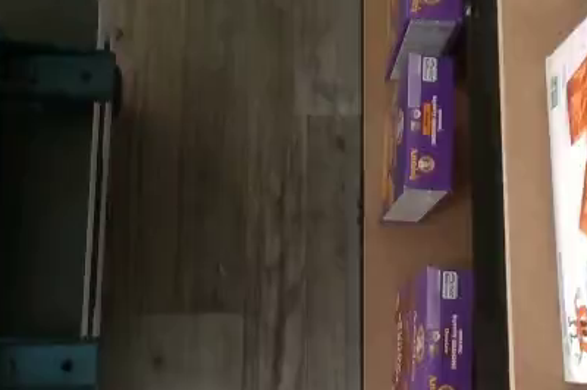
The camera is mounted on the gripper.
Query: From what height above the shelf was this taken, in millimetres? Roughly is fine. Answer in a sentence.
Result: It's 365 mm up.
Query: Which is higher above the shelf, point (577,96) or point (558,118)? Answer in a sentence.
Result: It's point (577,96).
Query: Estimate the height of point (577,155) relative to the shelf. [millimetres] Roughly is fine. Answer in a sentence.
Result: Its height is 38 mm.
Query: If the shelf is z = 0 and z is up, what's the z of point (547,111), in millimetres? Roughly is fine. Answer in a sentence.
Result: Its height is 0 mm.
